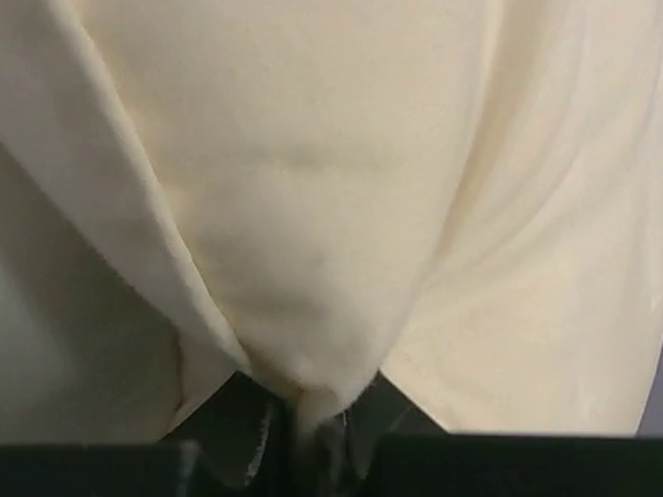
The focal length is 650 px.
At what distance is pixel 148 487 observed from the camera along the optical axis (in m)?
0.033

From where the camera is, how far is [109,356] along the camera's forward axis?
0.414ft

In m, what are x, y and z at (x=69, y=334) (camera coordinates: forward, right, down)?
(0.122, -0.050, 0.016)

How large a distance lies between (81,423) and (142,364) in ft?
0.053

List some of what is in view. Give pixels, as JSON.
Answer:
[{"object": "pillow", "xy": [324, 150]}]

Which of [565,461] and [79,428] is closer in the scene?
[565,461]

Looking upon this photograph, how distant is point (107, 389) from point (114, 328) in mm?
13

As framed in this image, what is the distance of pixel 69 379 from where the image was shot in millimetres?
123

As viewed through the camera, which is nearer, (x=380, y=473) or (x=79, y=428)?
(x=380, y=473)

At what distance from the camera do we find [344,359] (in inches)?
3.94

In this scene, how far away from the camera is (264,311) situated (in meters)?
0.102

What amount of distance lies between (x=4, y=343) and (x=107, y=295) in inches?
0.78

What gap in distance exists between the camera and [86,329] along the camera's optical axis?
0.405 ft

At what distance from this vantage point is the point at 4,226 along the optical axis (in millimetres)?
113

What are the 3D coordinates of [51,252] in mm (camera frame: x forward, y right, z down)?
(118, -51, 1)

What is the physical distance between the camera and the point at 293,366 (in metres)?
0.101

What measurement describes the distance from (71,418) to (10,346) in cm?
1.9
